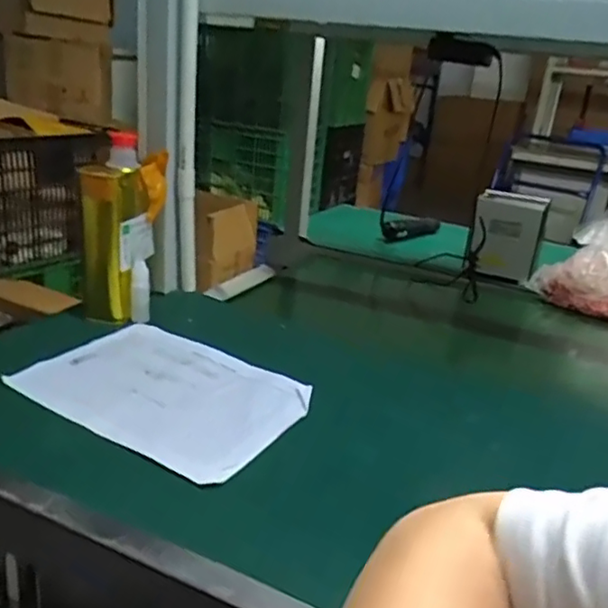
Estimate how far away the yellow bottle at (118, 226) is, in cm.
84.4
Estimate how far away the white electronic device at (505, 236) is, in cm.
113.9
